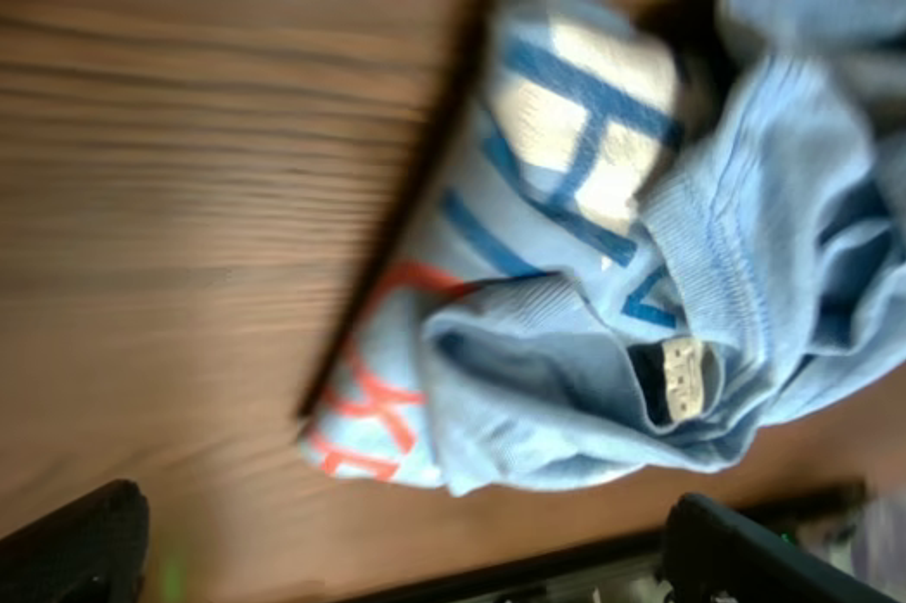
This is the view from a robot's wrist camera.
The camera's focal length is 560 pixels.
The separation between the fingertips and the small neck label seen at (682, 375) measures 4.8 inches.
The sideways correction needed to align the end effector with the pink-red lettering seen at (400, 429) is 0.1 inches to the left.
Along the gripper's pointing direction, the pink-red lettering seen at (400, 429) lies ahead of the fingertips by 4.0 inches.
